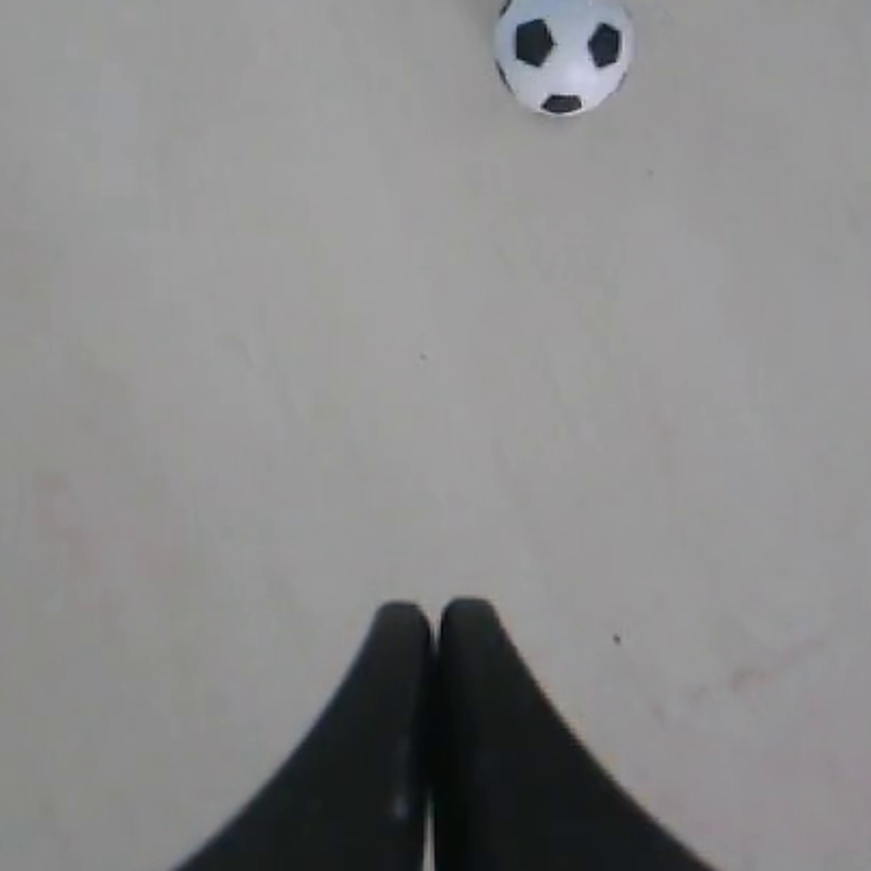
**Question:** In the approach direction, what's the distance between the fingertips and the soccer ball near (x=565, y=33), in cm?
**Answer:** About 16.8 cm, forward only.

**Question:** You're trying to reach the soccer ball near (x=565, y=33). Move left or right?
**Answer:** It's right for the soccer ball near (x=565, y=33).

